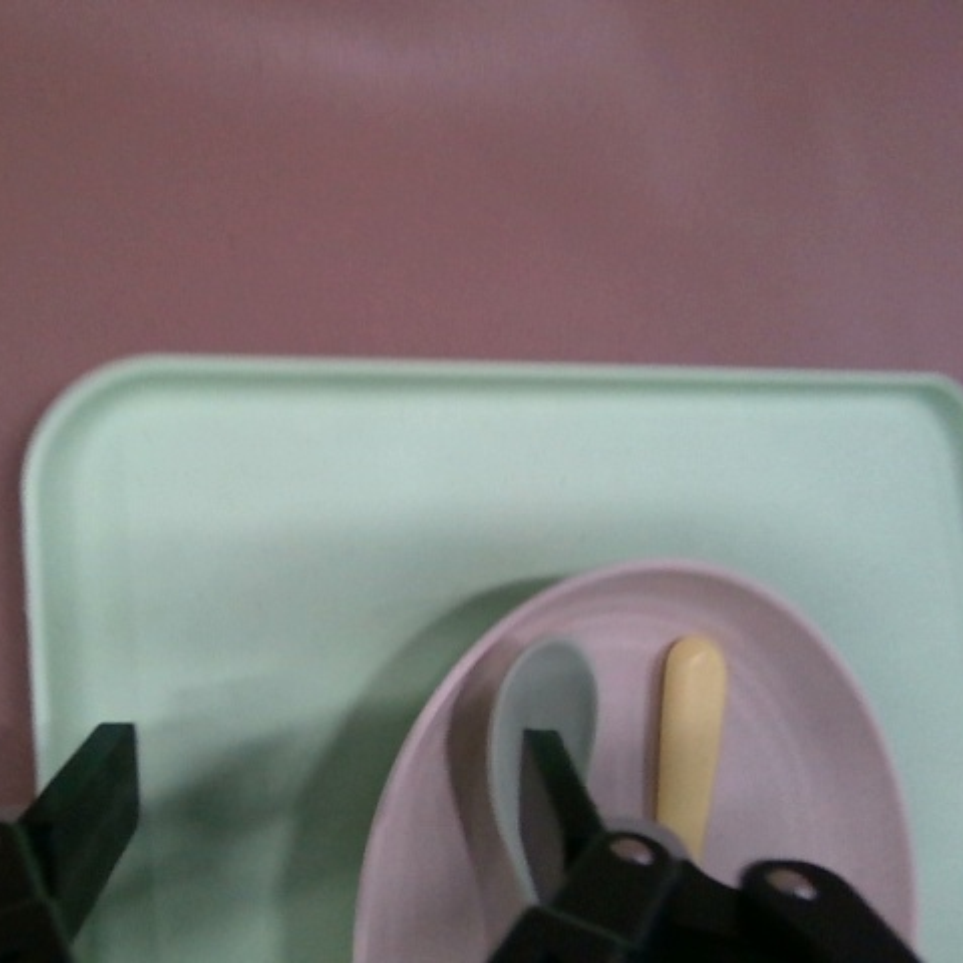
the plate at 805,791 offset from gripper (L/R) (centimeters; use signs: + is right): 15.0
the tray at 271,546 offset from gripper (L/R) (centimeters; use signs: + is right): -1.8
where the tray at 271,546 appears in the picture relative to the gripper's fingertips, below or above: above
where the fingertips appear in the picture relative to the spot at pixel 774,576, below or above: below
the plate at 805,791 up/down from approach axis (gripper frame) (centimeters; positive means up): -4.4
